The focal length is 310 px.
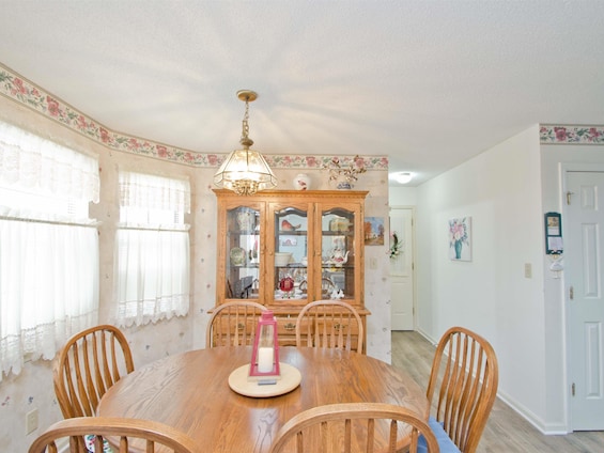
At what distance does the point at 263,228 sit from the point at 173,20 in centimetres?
184

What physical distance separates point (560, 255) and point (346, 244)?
1.66 metres

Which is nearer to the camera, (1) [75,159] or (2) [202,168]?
(1) [75,159]

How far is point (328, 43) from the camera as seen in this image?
4.73 ft

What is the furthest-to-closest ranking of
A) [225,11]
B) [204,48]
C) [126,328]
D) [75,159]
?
1. [126,328]
2. [75,159]
3. [204,48]
4. [225,11]

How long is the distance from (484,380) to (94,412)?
167 cm

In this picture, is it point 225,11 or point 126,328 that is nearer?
point 225,11

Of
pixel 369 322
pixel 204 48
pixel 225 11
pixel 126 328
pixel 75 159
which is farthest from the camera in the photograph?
pixel 369 322

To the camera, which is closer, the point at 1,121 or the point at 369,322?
the point at 1,121

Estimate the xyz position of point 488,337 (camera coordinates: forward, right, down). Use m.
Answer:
(3.00, 1.81, 1.08)

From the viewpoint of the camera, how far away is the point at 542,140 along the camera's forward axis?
7.73ft

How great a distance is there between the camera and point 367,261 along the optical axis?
10.6ft

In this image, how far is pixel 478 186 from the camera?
3213 mm

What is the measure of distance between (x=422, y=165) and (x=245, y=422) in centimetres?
330

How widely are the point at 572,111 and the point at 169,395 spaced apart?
2988 mm

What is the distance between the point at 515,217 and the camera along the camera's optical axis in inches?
104

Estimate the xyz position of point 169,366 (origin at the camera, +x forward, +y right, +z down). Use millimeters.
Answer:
(1611, -679, 722)

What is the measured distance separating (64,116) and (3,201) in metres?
0.77

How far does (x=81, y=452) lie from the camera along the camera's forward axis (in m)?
0.74

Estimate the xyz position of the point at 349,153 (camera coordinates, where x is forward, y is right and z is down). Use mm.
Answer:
(3184, 485, -750)

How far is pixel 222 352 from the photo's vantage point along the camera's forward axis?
6.03 feet

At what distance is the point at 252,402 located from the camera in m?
1.24

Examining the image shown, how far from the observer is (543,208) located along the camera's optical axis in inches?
92.0
